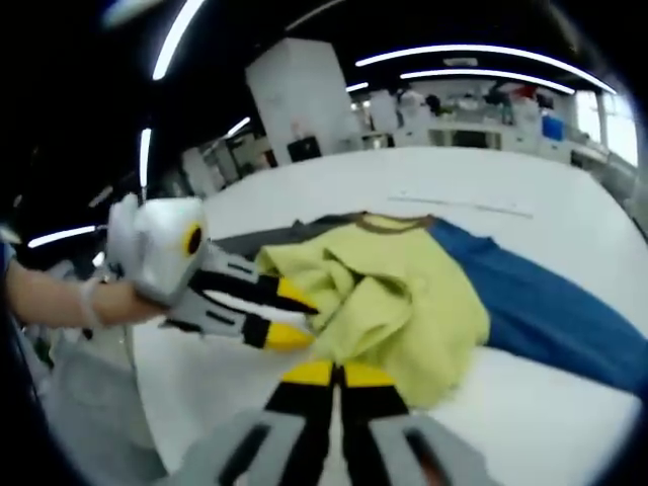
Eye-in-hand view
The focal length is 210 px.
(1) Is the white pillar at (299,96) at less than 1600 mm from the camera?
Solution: No
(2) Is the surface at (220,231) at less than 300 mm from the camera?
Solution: No
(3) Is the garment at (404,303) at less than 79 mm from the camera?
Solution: No
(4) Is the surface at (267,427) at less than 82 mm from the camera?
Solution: Yes
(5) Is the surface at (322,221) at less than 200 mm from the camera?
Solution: No
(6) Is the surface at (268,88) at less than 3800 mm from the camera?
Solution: Yes
